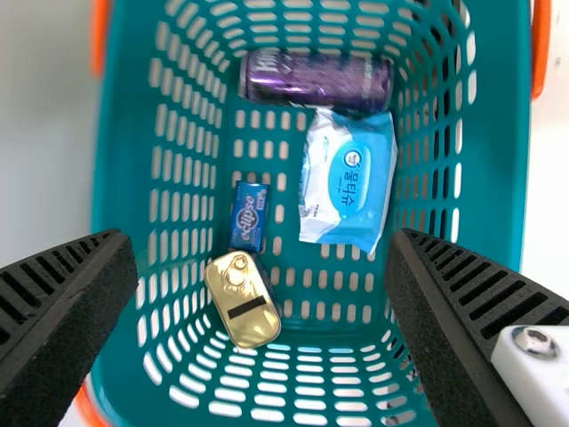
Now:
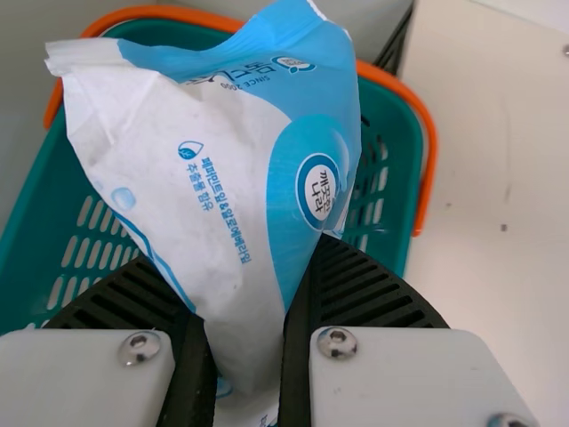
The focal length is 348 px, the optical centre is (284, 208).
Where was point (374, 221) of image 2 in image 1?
[470, 100]
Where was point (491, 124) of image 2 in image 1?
out of view
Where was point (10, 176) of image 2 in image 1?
[76, 152]
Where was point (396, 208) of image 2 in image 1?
[501, 75]
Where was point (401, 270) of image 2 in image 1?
[522, 144]
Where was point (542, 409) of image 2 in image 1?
out of view
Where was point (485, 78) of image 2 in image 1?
out of view
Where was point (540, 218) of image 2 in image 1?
out of view
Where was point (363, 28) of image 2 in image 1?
out of view
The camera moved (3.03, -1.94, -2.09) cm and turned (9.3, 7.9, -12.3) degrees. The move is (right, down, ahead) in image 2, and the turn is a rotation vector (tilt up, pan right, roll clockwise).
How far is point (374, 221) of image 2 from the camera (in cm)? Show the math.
Match in image 1: (470, 100)
Lens distortion: small
Without the rotation = (470, 100) rotated by (-9.3, -7.9, 12.3) degrees = (419, 197)
Parallax in x = 419 − 374 = 45 px
Pixels from centre = 419 − 284 = 135 px
Depth = (focal length × move right − pixels from centre × move ahead) / parallax = (348 × 3.03 − 135 × (-2.09)) / 45 = (1054.44 − (-282.15)) / 45 = 1336.59 / 45 = 29.7 cm
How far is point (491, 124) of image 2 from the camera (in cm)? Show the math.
Match in image 1: out of view, so can't triangulate
Depth by eye ≈ 34.1 cm
